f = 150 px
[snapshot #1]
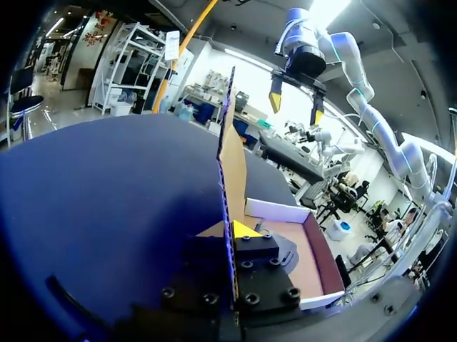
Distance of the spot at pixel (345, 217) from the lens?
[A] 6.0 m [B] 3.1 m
[B]
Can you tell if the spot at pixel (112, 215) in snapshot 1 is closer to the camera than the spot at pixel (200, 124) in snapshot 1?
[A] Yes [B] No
[A]
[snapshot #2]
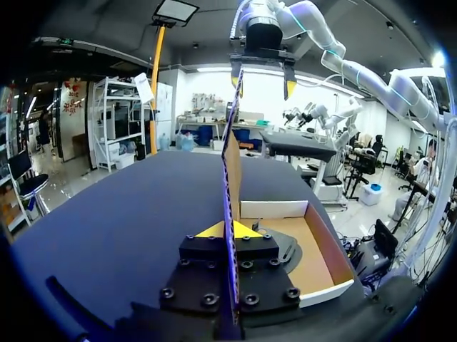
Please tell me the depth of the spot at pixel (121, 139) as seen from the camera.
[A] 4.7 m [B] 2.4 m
[B]
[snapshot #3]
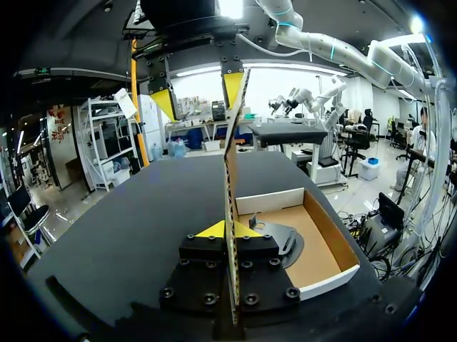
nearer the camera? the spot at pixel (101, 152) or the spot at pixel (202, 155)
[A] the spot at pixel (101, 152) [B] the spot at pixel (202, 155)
[A]
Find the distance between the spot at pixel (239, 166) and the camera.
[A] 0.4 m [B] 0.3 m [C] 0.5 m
[C]
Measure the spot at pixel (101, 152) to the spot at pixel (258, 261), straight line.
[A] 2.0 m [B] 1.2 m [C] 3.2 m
[C]
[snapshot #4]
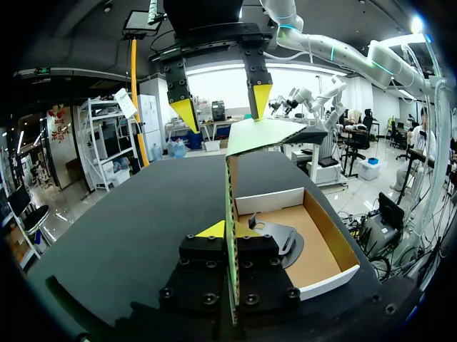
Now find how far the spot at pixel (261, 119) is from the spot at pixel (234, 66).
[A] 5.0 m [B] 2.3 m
[A]
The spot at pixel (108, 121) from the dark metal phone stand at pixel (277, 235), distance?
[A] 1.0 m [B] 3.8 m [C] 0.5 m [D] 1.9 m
[B]
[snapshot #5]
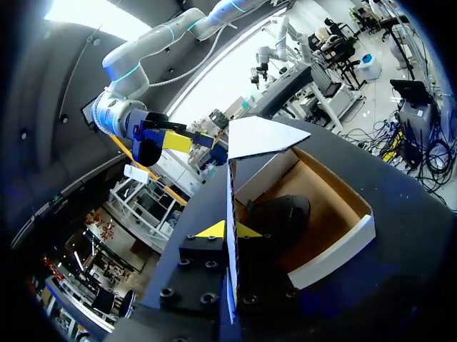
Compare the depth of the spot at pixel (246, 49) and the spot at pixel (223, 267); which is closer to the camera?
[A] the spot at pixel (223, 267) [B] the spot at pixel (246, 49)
[A]
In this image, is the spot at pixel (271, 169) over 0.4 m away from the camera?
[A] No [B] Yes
[A]
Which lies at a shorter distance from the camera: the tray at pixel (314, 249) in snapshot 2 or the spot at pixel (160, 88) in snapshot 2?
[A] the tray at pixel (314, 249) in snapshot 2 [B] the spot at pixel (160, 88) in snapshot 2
[A]
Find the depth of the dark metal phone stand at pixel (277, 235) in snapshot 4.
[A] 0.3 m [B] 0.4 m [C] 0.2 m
[C]
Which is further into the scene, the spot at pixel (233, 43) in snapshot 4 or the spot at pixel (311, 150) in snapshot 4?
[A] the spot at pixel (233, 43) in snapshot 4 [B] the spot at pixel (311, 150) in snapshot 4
[B]
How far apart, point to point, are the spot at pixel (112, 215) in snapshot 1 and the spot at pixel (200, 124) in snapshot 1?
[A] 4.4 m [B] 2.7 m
[A]
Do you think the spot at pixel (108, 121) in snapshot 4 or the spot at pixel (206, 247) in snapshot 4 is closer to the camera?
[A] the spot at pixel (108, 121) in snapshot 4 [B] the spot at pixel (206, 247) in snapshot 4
[B]
